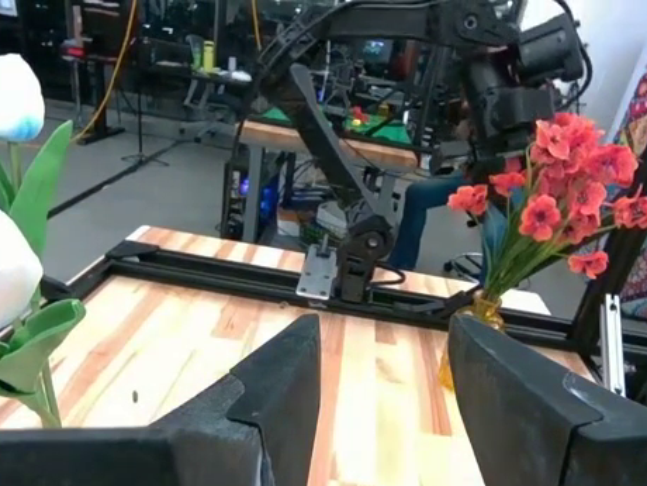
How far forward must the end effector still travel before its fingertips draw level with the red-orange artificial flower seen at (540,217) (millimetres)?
291 mm
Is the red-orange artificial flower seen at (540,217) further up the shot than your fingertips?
yes
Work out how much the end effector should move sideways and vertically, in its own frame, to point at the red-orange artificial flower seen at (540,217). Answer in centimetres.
right by 16.2 cm; down by 4.7 cm
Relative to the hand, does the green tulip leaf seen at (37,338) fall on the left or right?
left
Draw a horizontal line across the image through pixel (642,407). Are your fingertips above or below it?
above
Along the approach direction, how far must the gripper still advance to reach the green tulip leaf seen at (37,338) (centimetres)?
3.1 cm
